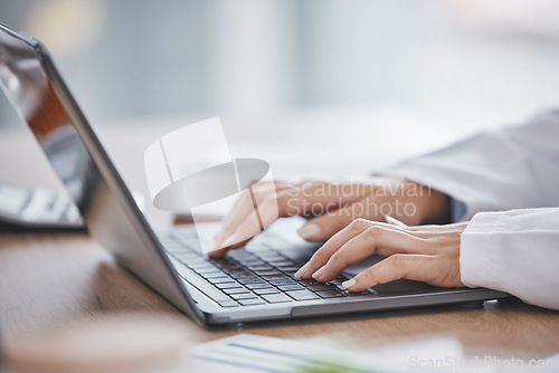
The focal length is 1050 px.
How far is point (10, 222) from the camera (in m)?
1.21
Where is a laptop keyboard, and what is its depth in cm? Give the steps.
Position in the image: (250, 273)
Edges: (163, 246), (373, 293)
Size in pixels = sqrt((373 - 163)^2 + (293 - 246)^2) = 215 px
Actual size: about 19.0 cm
Distance = focal length * actual size / size in pixels = 1050 * 19.0 / 215 = 92.8 cm
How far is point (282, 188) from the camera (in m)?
1.08
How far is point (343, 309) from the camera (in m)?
0.84
